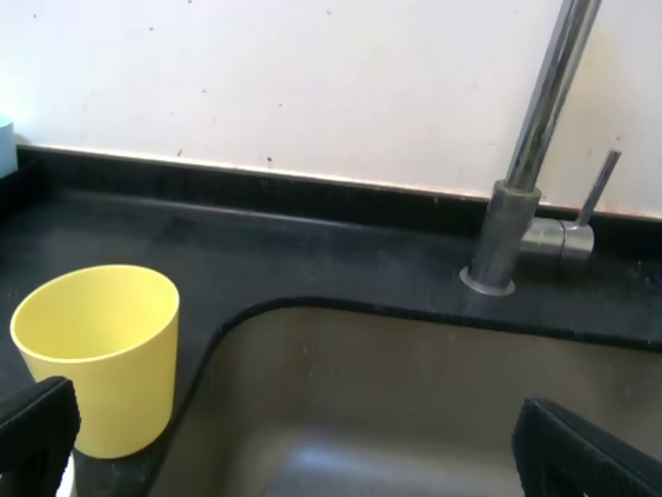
the faucet at pixel column 541, row 152 depth estimate = 367 mm.
point column 473, row 200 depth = 474 mm.
distance from camera to point column 213, row 290 = 366 mm.
point column 43, row 406 depth from viewpoint = 81 mm.
